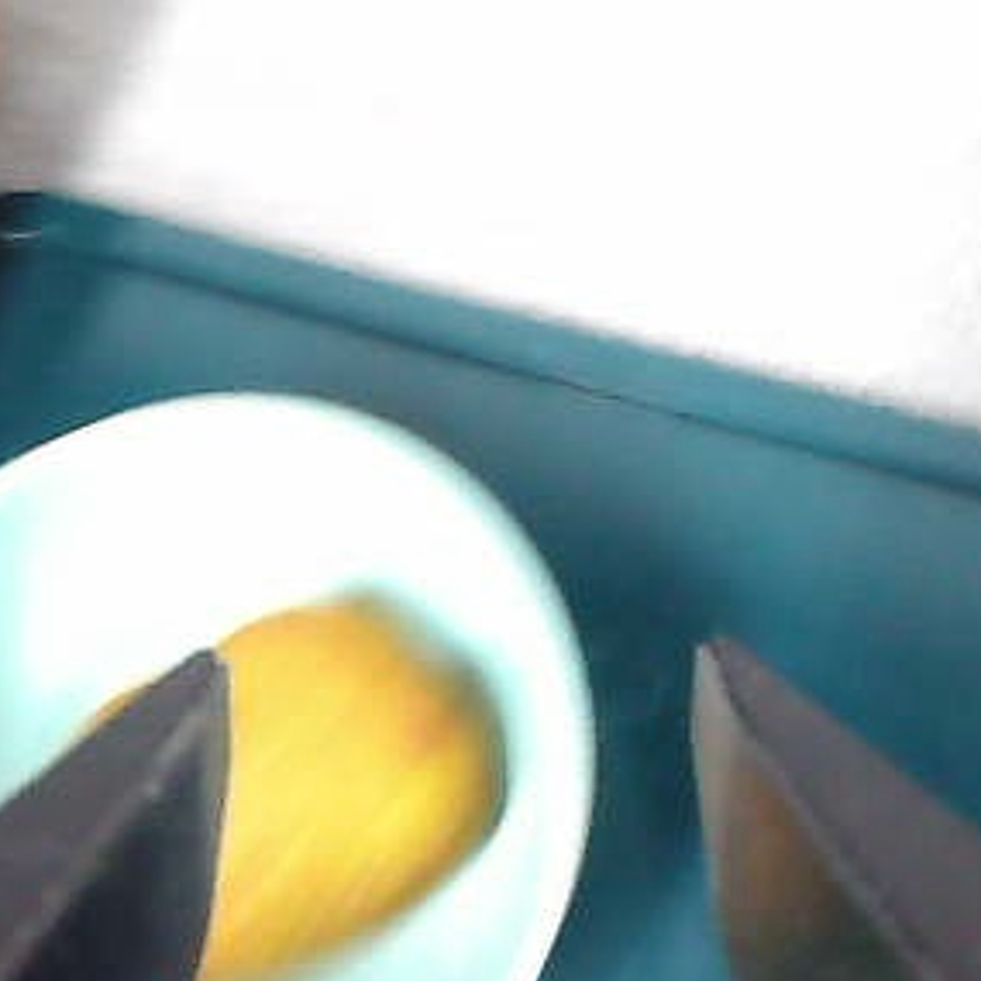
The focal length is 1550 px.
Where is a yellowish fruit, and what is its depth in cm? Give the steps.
Location: (342, 783)
Edges: (347, 946), (368, 595)
Apparent size = √((368 − 347)² + (946 − 595)²) = 352 px
Real size ≈ 5.5 cm
Depth = focal length × real size ÷ apparent size = 1550 × 5.5 ÷ 352 = 24.2 cm
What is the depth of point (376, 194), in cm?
33.3
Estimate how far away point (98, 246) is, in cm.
33.5
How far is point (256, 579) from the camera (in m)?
0.283
